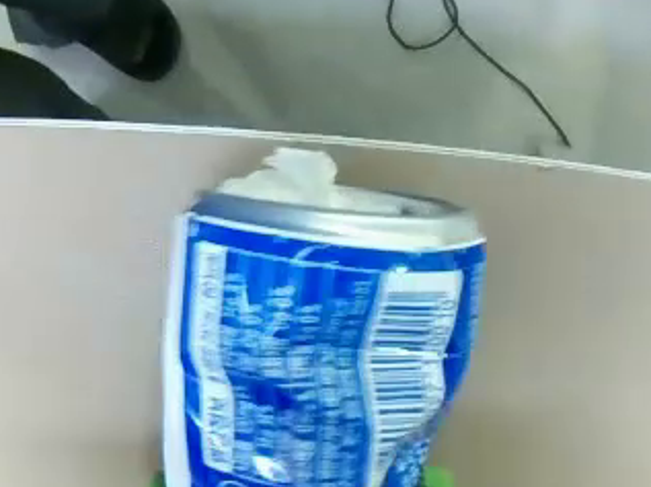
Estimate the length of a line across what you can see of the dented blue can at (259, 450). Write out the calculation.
Actual span: about 4.4 cm
Edges: (164, 439), (422, 471)
Apparent span = sqrt((422 - 164)^2 + (471 - 439)^2) = 260 px
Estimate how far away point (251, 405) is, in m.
0.112
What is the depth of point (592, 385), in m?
0.161
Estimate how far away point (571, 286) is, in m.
0.156
